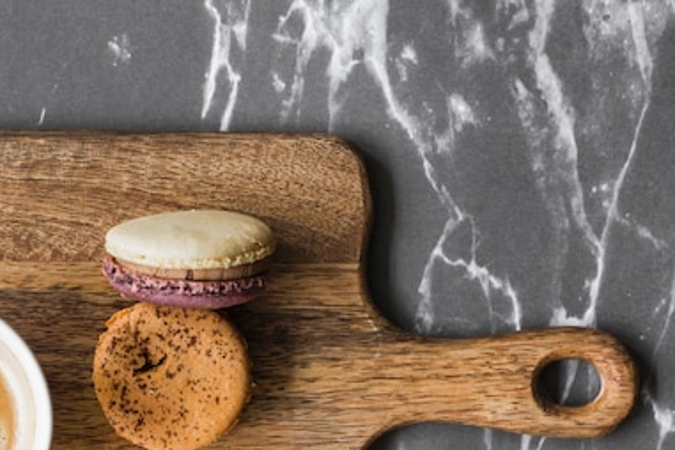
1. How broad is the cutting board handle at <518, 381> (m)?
0.029 m
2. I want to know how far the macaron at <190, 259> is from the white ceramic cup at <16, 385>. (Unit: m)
0.061 m
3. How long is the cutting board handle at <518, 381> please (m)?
0.065 m
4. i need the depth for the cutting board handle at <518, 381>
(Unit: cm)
45.9 cm
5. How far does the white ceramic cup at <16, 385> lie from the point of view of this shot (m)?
0.445 m
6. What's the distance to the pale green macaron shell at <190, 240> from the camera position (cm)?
43.1 cm
